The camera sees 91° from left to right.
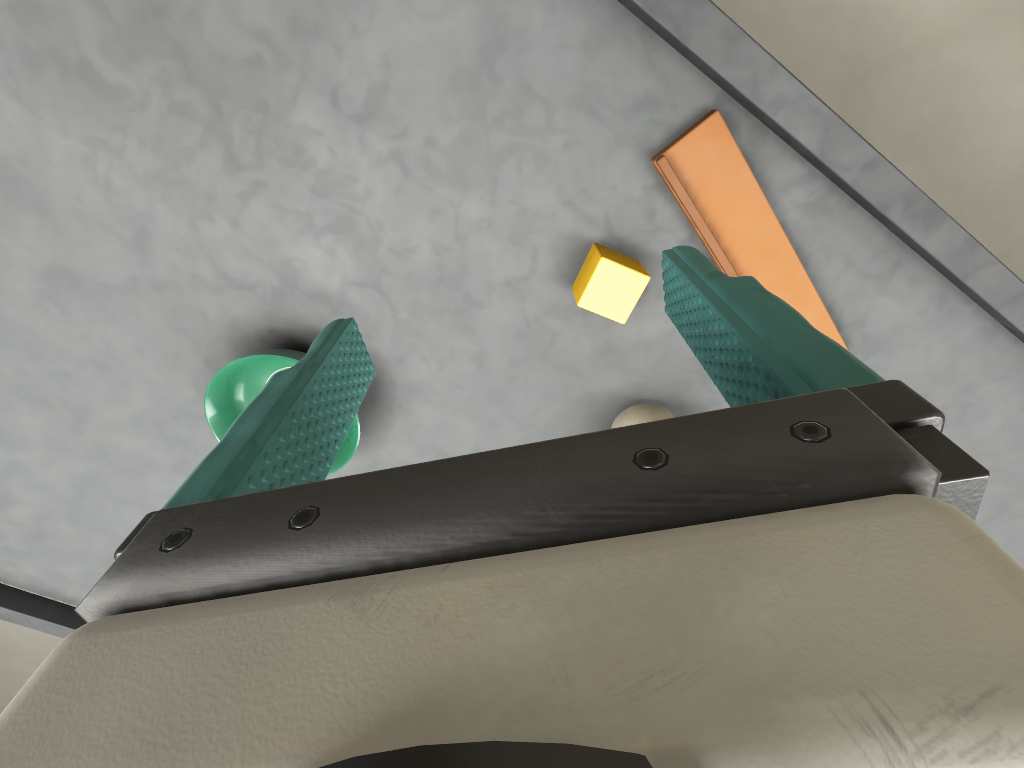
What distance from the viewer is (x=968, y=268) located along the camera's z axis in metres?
0.446

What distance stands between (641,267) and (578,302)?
0.215 feet

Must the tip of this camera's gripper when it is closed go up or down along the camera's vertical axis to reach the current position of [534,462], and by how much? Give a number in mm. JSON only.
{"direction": "down", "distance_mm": 36}

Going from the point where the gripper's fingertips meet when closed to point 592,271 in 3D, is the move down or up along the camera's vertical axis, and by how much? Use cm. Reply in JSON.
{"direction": "up", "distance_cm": 7.1}

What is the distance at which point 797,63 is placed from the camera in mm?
1163

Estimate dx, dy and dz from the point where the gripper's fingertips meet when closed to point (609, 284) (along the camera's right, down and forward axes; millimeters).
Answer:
(85, -60, 251)

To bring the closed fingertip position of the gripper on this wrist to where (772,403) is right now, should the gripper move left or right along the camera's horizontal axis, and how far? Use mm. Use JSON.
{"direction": "right", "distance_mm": 38}

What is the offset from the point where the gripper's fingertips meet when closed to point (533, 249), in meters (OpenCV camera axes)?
(0.021, -0.099, 0.284)

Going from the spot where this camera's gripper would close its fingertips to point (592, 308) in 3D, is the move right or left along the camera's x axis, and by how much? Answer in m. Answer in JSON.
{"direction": "right", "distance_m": 0.072}

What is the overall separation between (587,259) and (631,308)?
0.204ft

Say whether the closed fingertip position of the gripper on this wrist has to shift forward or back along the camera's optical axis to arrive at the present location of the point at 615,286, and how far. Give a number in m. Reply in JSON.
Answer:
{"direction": "forward", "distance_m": 0.252}

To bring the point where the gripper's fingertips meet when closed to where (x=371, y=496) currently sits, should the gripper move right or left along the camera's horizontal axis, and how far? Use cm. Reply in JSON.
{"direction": "left", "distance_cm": 2.0}

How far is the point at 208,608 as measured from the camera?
0.205ft

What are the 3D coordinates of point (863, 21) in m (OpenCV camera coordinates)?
(0.781, -0.805, 1.123)

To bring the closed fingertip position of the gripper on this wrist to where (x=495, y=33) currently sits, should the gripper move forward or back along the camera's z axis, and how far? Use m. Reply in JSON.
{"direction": "forward", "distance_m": 0.201}

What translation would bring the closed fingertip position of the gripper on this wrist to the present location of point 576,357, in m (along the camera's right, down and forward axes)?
(0.068, -0.002, 0.340)

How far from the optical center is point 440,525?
0.067 meters

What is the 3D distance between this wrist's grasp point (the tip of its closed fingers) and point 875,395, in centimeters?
12.1

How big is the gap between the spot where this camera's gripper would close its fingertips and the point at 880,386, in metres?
0.120

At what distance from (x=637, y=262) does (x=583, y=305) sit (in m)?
0.069
